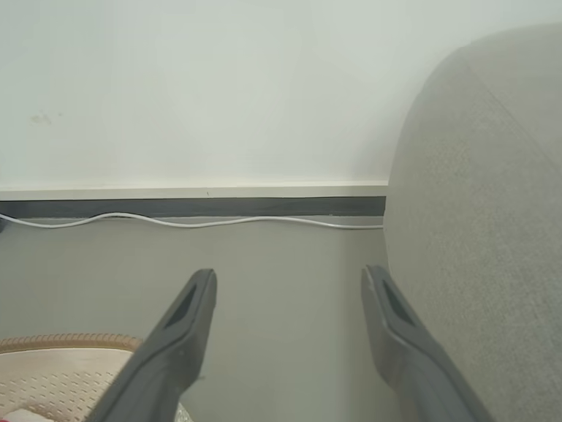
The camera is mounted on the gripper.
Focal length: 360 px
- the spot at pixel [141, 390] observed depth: 66mm.
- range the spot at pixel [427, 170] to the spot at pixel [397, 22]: 276mm.
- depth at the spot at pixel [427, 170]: 325mm.
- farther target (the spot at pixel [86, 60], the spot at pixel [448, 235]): The spot at pixel [86, 60].
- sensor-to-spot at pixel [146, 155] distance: 672mm.
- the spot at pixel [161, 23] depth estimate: 525mm.
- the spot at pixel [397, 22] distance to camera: 497mm.
